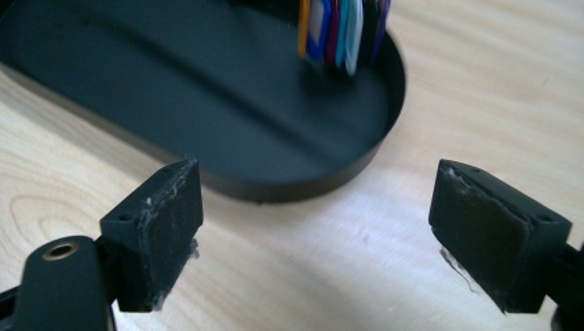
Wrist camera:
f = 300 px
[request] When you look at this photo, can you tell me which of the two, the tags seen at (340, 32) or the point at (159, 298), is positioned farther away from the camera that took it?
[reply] tags seen at (340, 32)
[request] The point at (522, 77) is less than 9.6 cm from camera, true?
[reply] no
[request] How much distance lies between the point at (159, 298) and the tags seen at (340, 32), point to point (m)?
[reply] 0.165
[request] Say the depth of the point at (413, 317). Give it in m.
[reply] 0.142
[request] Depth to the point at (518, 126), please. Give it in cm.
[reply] 19.9
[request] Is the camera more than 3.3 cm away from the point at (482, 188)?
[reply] yes
